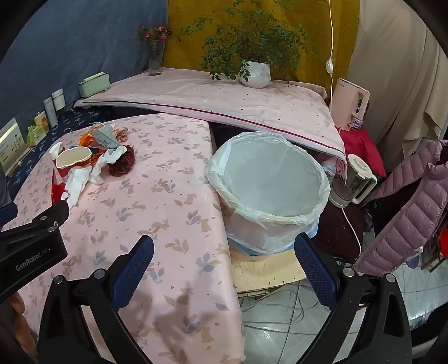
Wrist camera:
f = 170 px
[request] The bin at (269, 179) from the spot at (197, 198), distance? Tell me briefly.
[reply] approx 26.5 cm
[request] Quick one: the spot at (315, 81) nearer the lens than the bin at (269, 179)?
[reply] No.
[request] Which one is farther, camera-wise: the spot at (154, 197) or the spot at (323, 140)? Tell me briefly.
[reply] The spot at (323, 140), I'd say.
